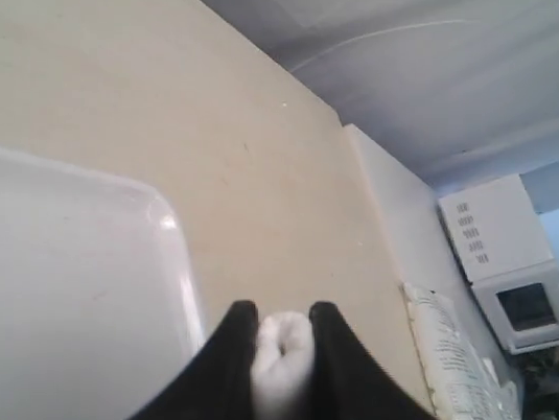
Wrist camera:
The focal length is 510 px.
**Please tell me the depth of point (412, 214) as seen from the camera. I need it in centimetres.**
115.9

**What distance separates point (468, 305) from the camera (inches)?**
54.7

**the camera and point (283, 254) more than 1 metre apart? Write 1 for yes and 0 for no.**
0

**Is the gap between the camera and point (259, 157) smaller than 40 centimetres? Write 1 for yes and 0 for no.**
0

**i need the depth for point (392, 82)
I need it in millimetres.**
1031

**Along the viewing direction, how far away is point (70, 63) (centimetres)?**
32.4

